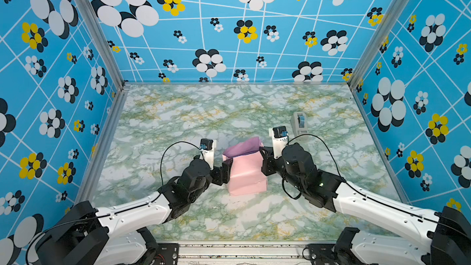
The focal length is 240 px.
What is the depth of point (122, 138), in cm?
103.6
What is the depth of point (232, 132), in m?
1.053
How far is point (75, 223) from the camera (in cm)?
44.1
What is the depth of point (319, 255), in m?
0.749
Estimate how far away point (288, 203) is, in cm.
86.1
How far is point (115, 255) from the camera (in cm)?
54.4
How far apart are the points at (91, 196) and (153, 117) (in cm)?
38.7
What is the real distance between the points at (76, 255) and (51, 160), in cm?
48.0
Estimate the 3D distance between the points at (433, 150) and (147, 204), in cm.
90.1
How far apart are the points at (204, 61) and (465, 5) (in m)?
0.916
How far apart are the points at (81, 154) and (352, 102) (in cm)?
120.6
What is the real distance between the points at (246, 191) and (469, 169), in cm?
64.5
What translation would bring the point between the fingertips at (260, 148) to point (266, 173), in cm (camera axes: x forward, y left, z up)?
-9.5, -0.4, -5.9
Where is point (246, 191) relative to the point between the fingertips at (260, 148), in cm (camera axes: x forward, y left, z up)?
5.5, 3.8, -16.4
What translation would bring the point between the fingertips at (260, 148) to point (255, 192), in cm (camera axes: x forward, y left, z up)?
6.2, 0.7, -17.3
